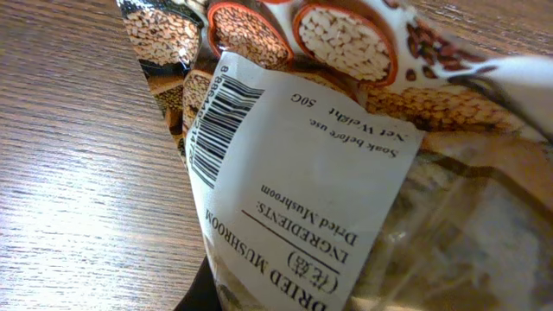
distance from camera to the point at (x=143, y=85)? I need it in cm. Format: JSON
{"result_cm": 8.6}
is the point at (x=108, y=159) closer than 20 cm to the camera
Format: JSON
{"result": true}
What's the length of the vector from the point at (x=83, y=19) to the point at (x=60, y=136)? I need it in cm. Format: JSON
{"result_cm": 3.9}
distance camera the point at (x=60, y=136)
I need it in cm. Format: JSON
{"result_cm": 9.2}
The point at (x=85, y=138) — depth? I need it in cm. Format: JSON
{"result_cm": 9.2}
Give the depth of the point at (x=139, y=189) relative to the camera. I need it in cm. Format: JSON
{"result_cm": 10.1}
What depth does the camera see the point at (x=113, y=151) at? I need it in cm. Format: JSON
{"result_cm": 9.5}
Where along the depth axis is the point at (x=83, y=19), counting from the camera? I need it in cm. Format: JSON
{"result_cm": 7.8}
